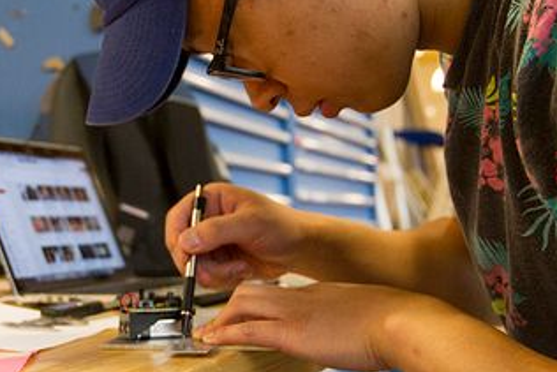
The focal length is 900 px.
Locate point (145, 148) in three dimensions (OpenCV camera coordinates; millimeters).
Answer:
(-237, -66, 1594)

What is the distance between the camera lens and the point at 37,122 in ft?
5.50

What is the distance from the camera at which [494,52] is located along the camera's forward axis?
0.74m

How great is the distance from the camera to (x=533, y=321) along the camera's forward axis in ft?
2.51

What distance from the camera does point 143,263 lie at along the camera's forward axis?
1.42 meters

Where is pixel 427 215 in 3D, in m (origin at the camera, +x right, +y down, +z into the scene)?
(0.57, 0.12, 3.55)

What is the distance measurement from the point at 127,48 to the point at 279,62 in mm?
128

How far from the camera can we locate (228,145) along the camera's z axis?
1879mm

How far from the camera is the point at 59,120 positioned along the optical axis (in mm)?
1576

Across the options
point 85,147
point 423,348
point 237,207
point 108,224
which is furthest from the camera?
point 85,147

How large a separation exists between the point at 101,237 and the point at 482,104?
65 cm

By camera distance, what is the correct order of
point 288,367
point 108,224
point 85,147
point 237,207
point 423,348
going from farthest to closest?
point 85,147, point 108,224, point 237,207, point 288,367, point 423,348

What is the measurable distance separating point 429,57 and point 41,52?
2.75 m

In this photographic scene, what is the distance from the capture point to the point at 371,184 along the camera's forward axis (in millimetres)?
3045

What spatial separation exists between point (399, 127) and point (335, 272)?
3.07 metres

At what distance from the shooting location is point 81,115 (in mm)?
1571

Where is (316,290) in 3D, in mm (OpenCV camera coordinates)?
(30, 85, 745)

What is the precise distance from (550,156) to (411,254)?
43 cm

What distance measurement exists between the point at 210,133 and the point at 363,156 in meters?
1.22

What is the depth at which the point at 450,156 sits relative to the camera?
866 mm

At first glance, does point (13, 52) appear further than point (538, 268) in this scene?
Yes

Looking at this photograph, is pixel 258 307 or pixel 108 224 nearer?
pixel 258 307

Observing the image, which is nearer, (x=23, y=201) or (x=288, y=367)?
(x=288, y=367)
